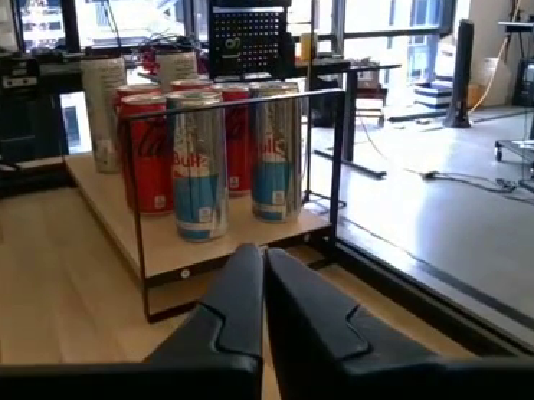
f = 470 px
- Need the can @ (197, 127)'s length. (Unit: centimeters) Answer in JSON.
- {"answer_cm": 13.9}
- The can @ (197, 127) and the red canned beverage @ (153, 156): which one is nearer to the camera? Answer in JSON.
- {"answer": "can"}
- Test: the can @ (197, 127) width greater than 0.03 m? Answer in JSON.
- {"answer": true}
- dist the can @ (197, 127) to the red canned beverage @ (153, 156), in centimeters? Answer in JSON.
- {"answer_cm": 8.8}
